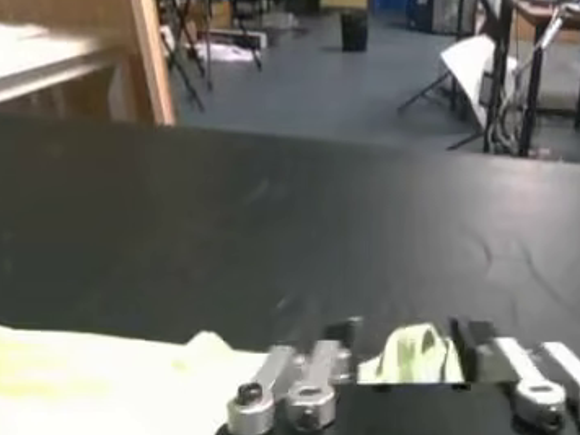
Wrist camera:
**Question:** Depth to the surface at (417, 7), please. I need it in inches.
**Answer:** 249.9 in

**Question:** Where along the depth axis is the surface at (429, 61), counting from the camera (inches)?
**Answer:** 182.3 in

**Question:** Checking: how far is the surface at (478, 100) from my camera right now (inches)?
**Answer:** 119.0 in

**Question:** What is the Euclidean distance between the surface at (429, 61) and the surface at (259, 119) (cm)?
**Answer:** 212.8 cm

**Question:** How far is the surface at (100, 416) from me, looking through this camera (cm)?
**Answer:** 24.9 cm

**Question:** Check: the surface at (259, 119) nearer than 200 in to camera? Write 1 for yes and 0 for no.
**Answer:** 1

